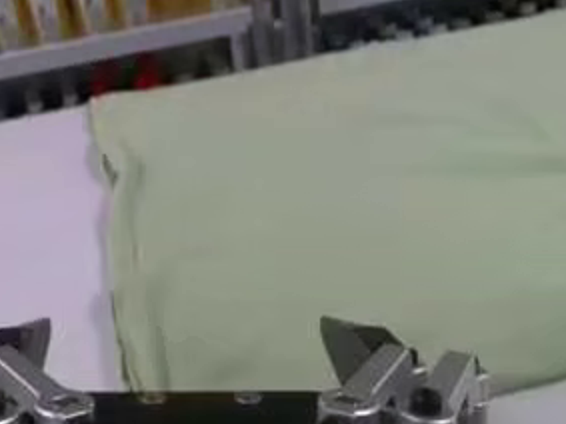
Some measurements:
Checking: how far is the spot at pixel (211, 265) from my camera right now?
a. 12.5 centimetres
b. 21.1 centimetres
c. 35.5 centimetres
c
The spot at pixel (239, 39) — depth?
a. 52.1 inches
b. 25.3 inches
a
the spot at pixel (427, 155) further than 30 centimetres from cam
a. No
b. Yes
b
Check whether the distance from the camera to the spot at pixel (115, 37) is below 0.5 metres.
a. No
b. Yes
a
